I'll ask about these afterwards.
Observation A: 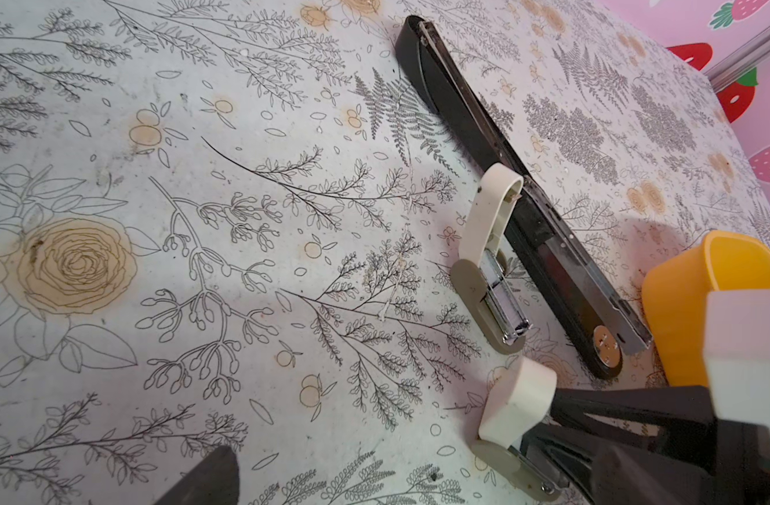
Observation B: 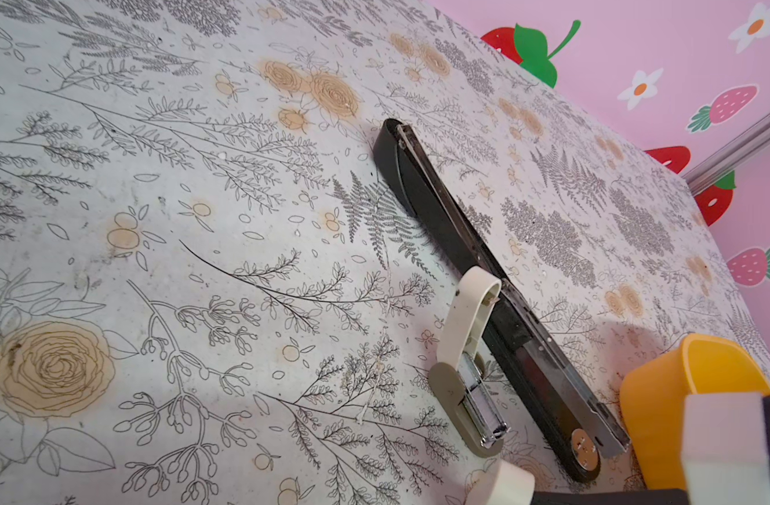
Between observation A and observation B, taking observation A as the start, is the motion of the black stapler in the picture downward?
yes
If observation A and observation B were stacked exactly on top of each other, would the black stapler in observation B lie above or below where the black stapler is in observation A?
below
